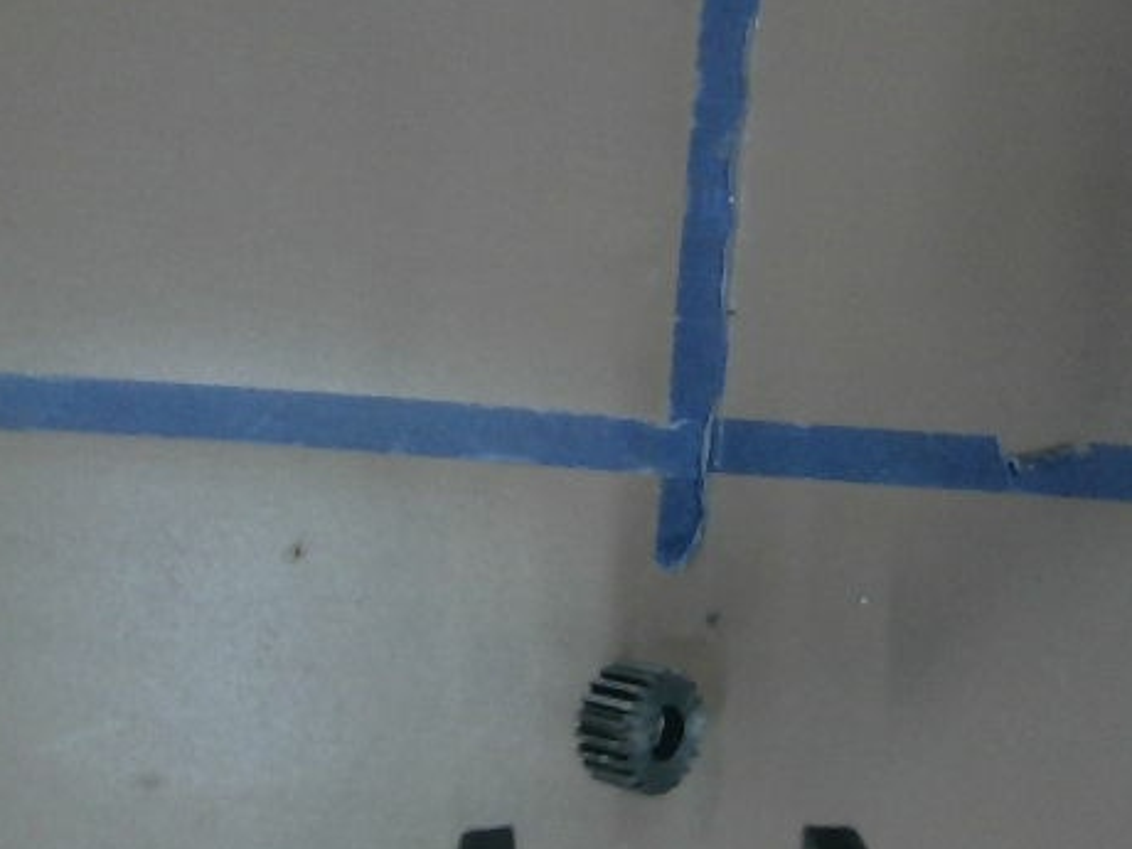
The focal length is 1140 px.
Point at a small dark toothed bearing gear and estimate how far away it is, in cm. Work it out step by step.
Position in the image: (643, 717)
Edge pixels: (625, 785), (654, 668)
Size in pixels = sqrt((654 - 625)**2 + (785 - 668)**2) = 121 px
True size ~ 2.1 cm
Depth = focal length * true size / size in pixels = 1140 * 2.1 / 121 = 19.8 cm
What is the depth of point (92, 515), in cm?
21.0
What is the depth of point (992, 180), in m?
0.20
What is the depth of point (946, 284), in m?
0.20
